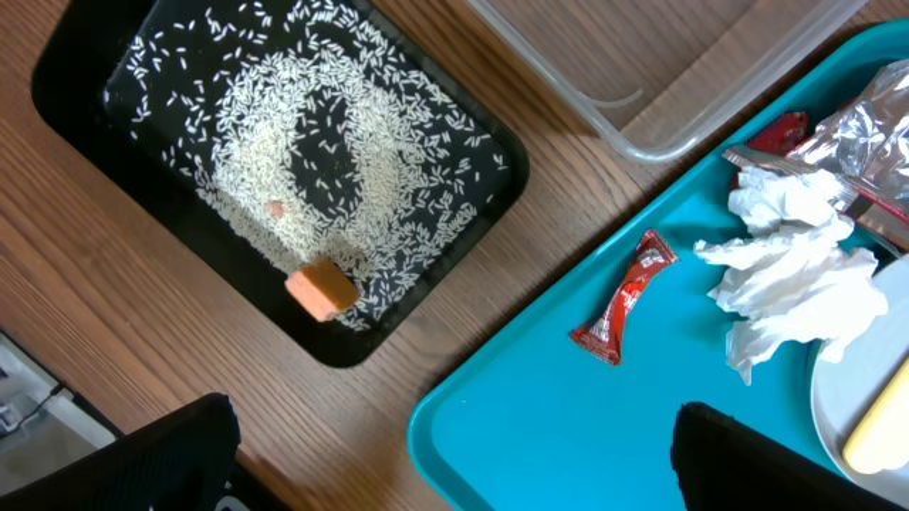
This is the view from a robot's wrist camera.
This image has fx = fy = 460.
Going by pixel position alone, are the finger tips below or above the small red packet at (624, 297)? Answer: below
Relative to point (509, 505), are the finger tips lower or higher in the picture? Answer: higher
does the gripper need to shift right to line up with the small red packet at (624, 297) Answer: yes
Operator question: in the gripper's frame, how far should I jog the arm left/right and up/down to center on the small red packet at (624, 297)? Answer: 108 mm right and 81 mm down
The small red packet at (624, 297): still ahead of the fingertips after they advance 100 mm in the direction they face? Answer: yes
